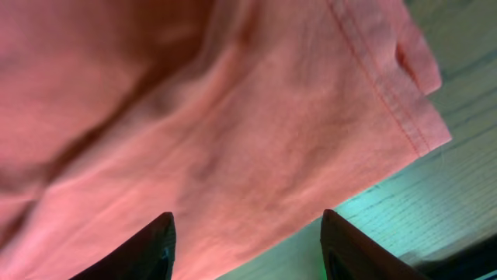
The straight-line distance between the gripper tips and the red fabric @ (223,112) is 0.070 meters.
